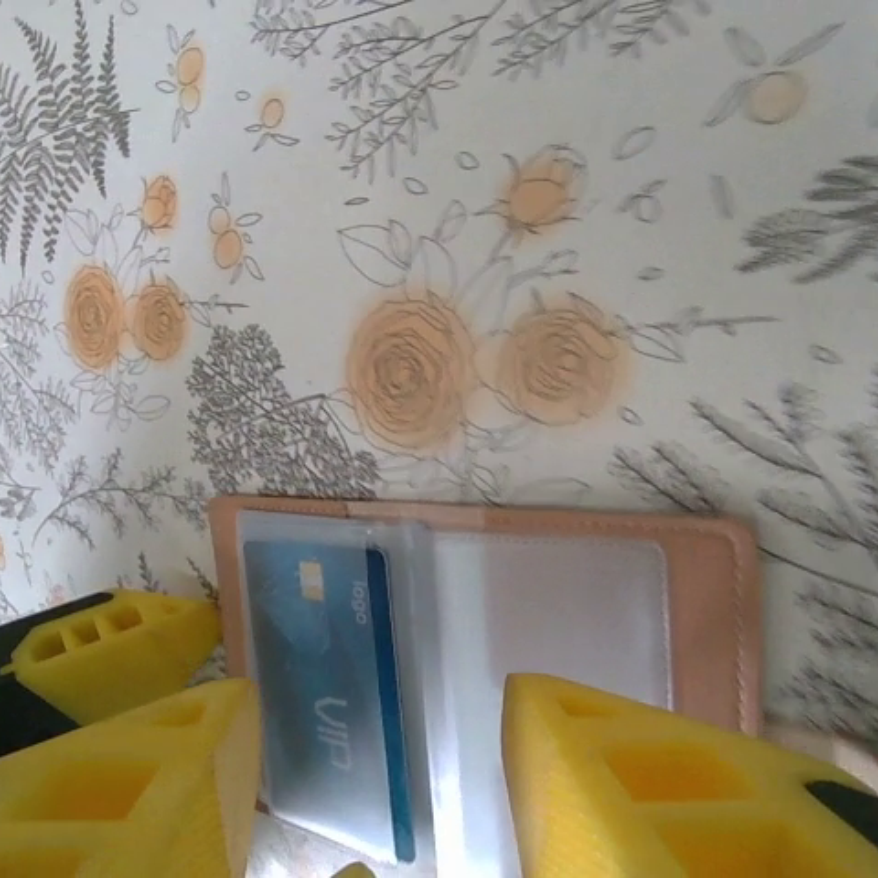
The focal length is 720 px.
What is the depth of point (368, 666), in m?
0.195
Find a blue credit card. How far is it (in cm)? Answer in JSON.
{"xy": [317, 599], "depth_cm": 20.3}
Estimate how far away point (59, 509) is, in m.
0.303
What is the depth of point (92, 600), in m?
0.235
